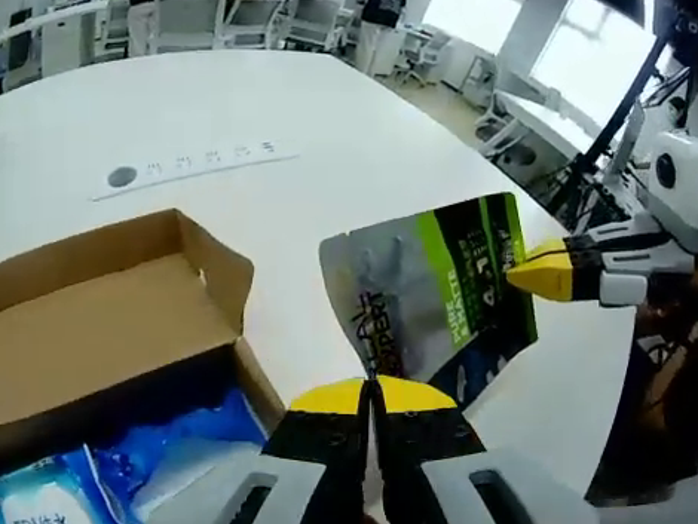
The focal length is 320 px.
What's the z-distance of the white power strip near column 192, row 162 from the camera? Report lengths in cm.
35.5 cm

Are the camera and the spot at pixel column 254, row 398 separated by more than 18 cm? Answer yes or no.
no

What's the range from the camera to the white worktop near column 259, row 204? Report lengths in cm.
34.2 cm

